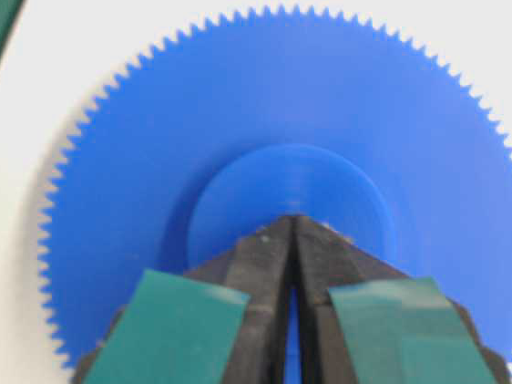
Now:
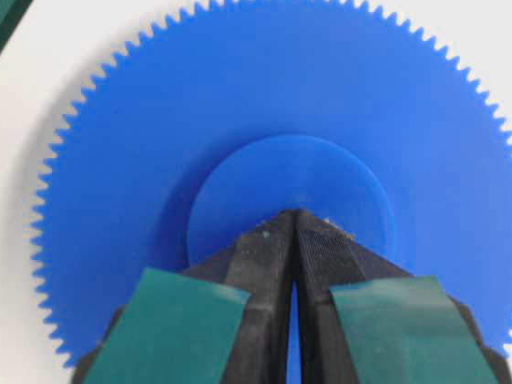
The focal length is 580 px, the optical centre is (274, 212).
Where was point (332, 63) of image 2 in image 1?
hidden
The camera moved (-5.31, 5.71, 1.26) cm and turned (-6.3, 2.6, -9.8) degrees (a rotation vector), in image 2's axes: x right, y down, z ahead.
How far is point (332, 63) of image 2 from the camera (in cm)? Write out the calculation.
In image 1: hidden, so can't triangulate
Depth ≈ 15.9 cm
